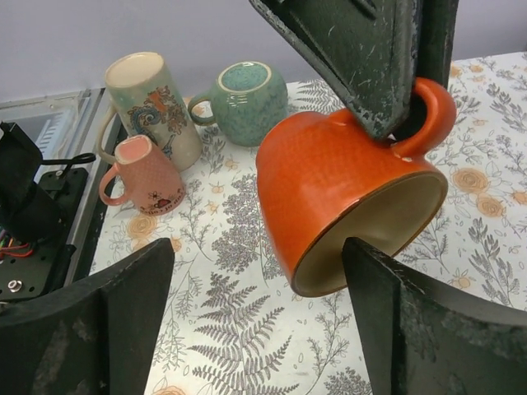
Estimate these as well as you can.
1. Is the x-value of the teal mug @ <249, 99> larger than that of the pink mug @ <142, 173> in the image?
Yes
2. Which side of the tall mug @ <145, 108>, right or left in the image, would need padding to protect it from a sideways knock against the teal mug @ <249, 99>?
Right
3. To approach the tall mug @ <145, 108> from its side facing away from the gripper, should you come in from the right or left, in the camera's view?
Left
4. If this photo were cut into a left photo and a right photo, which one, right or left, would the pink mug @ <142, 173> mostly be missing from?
Right
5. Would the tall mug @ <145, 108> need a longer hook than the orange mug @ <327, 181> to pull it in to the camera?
Yes
